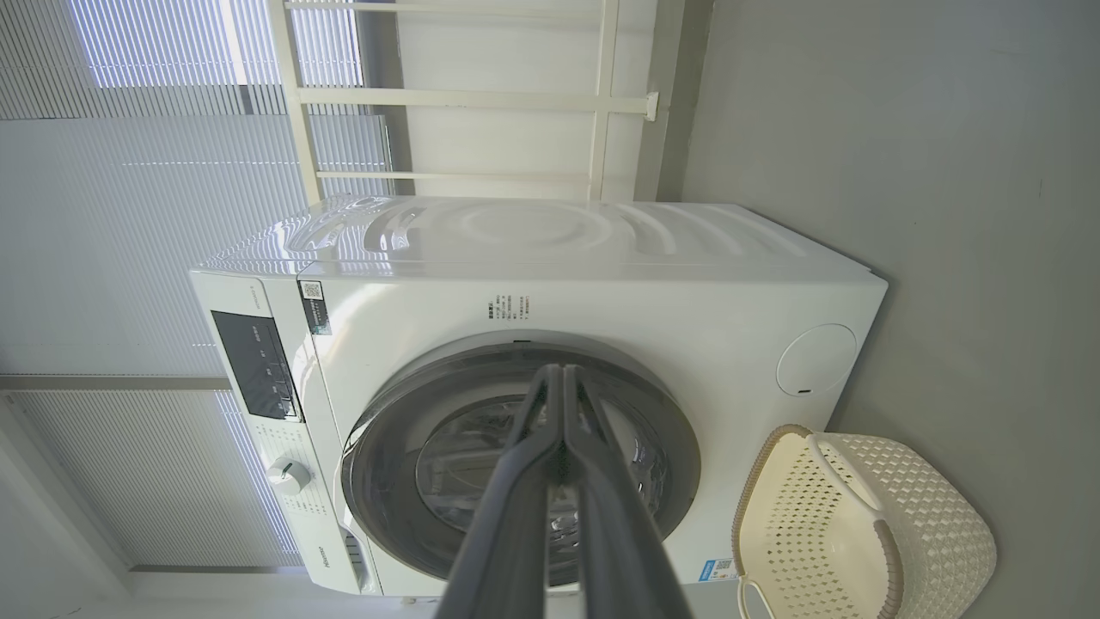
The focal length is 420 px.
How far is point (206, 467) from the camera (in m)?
1.523
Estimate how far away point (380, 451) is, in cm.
49.1
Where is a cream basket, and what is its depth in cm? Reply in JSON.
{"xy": [932, 517], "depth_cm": 34.4}
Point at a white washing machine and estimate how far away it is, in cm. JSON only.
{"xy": [653, 284], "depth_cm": 43.7}
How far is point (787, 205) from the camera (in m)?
0.718
